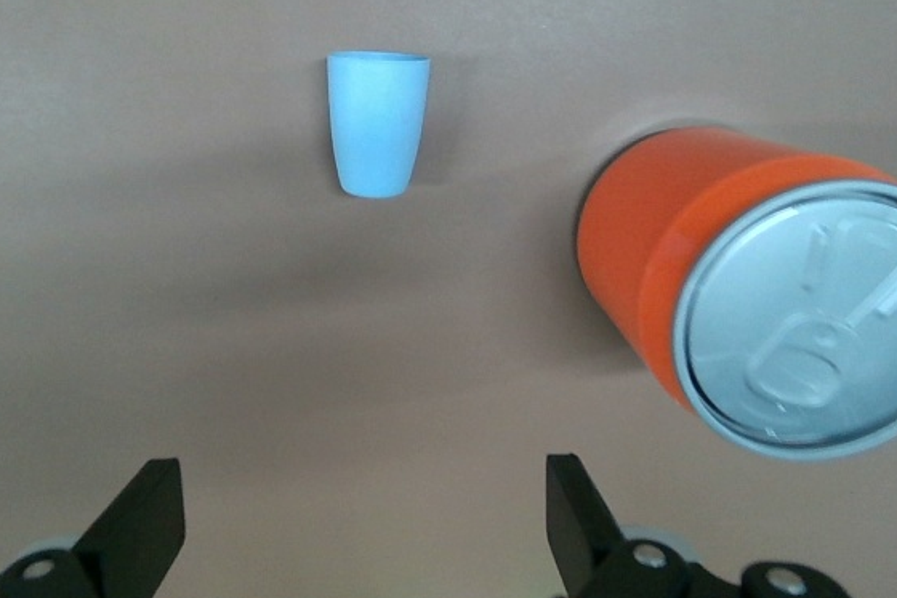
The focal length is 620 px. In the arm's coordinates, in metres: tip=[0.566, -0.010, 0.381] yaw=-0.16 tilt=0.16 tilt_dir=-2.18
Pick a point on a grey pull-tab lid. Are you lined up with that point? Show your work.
Grey pull-tab lid: at (795, 313)
Spot straight below the gripper: (419, 195)
Gap right in the picture ~ 0.215 m
Gap up in the picture ~ -0.028 m
Picture right, in the arm's axes = (cos(yaw), sin(yaw)) = (cos(-0.16), sin(-0.16)) = (0.987, -0.159)
Picture up, in the arm's axes = (-sin(yaw), cos(yaw)) = (0.159, 0.987)
Move = gap right * picture right + gap up * picture up = 0.215 * (0.987, -0.159) + (-0.028) * (0.159, 0.987) = (0.208, -0.062) m
Goal = tip + move = (0.566, -0.010) + (0.208, -0.062) = (0.774, -0.072) m
Length of the move = sqrt(0.208**2 + (-0.062)**2) = 0.217 m
Lined up (within 0.02 m)? 0.217 >= 0.02, so no
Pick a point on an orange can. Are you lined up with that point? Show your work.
Orange can: at (748, 262)
Spot straight below the gripper: (419, 195)
Gap right in the picture ~ 0.186 m
Gap up in the picture ~ 0.001 m
Picture right, in the arm's axes = (cos(yaw), sin(yaw)) = (cos(-0.16), sin(-0.16)) = (0.987, -0.159)
Picture up, in the arm's axes = (-sin(yaw), cos(yaw)) = (0.159, 0.987)
Move = gap right * picture right + gap up * picture up = 0.186 * (0.987, -0.159) + 0.001 * (0.159, 0.987) = (0.184, -0.029) m
Goal = tip + move = (0.566, -0.010) + (0.184, -0.029) = (0.750, -0.039) m
Length of the move = sqrt(0.184**2 + (-0.029)**2) = 0.186 m
Lined up (within 0.02 m)? 0.186 >= 0.02, so no
